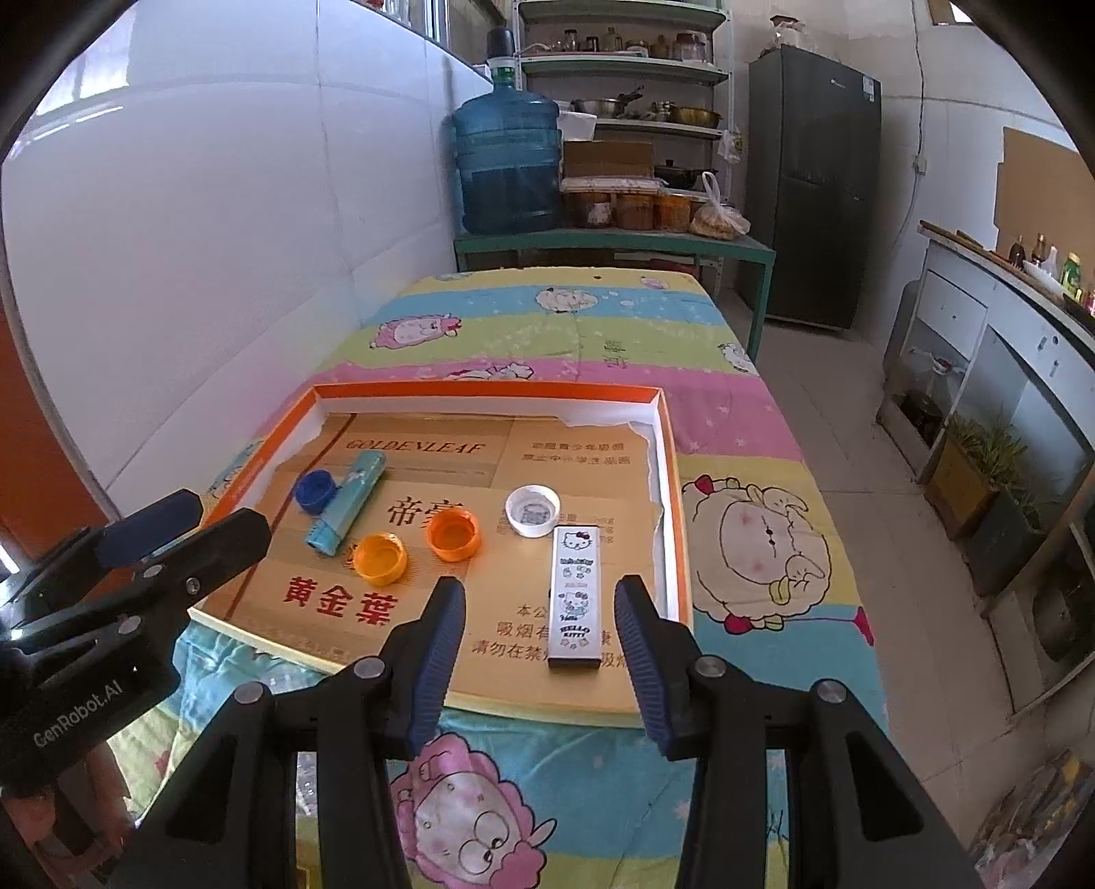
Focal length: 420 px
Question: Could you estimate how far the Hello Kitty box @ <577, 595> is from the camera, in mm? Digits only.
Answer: 201

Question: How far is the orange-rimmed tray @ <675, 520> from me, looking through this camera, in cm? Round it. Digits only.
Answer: 22

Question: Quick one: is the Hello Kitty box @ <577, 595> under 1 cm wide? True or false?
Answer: False.

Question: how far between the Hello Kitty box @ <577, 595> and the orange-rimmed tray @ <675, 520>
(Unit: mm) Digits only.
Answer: 67

